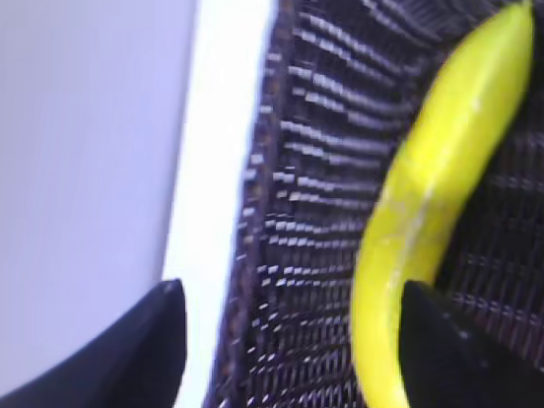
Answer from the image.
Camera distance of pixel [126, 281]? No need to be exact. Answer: 17 inches
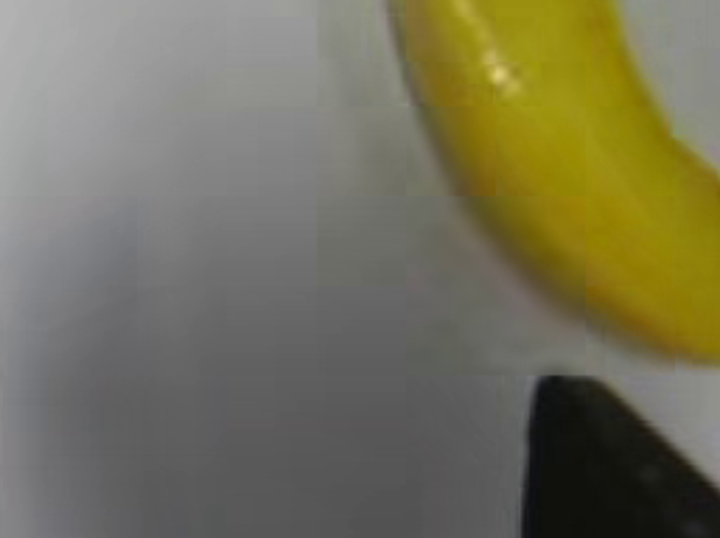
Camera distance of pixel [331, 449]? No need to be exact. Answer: 12 inches
